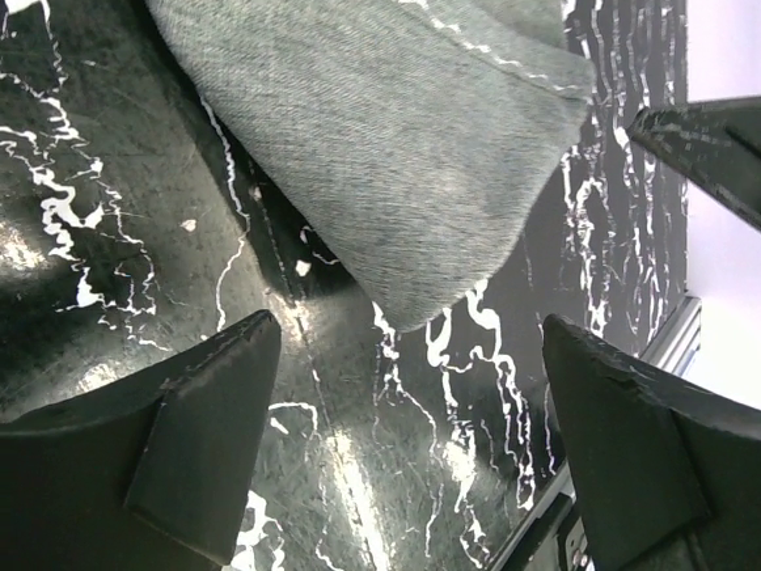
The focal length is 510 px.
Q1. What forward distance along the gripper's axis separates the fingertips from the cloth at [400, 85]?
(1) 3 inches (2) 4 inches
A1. (2)

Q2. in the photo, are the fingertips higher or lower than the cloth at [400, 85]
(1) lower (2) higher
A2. (1)

